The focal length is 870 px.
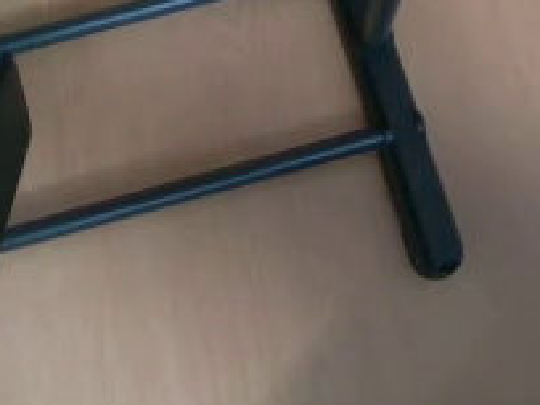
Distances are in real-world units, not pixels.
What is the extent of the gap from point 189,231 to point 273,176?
8.5 cm

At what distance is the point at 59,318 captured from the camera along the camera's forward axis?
0.724 m

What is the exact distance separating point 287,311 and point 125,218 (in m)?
0.153

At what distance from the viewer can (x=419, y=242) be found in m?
0.713

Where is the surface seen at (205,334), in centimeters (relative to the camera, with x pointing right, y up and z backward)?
(-5.2, -10.5, -72.1)

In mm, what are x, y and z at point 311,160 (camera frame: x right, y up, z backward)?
(34, 37, -725)

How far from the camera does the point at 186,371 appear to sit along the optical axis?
716 mm

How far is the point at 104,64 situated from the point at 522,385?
1.449ft

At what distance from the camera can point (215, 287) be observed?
2.386 ft

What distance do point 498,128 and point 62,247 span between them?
0.385 m

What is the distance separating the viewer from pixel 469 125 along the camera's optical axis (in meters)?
0.750

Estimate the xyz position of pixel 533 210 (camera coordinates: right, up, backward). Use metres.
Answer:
(0.223, -0.005, -0.738)

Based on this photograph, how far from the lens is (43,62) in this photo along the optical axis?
2.487 ft

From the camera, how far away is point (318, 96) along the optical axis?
75.2cm

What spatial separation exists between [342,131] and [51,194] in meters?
0.253

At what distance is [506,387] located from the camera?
71.4cm

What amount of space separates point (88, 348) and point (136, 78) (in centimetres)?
23.0

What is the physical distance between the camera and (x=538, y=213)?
73.7 centimetres
